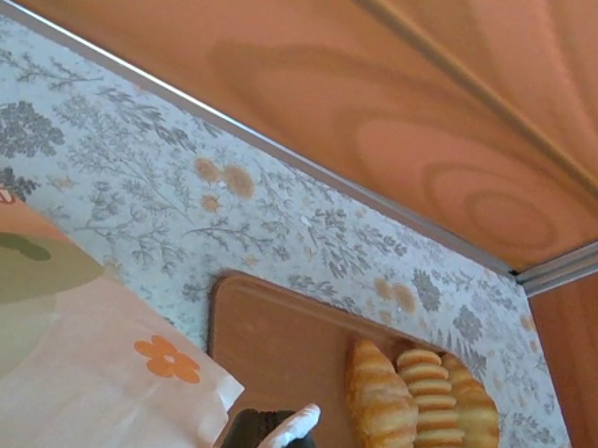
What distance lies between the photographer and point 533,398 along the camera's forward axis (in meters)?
0.77

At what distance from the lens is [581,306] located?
909mm

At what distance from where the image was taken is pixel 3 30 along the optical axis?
435mm

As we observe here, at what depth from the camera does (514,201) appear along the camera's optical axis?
0.81 metres

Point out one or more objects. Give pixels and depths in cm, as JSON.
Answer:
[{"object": "flat brown rectangular tray", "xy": [269, 349], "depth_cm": 46.9}, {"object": "fake bread", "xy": [419, 397], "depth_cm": 53.3}]

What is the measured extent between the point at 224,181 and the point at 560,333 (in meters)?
0.68

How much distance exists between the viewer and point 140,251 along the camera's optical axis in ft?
1.40

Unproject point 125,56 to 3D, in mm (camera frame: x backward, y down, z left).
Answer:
(-537, -171, 177)

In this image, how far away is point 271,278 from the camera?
20.42 inches

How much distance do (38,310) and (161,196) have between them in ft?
0.85

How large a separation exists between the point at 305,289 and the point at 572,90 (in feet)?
1.27

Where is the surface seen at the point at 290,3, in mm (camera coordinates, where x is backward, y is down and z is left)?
(-517, -210, 9)

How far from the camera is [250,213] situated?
0.54m

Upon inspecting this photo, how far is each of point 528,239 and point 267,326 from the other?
58.9cm

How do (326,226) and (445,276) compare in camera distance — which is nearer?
(326,226)

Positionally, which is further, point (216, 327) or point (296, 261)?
point (296, 261)

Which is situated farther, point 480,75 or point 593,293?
point 593,293

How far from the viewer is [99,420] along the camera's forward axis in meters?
0.21
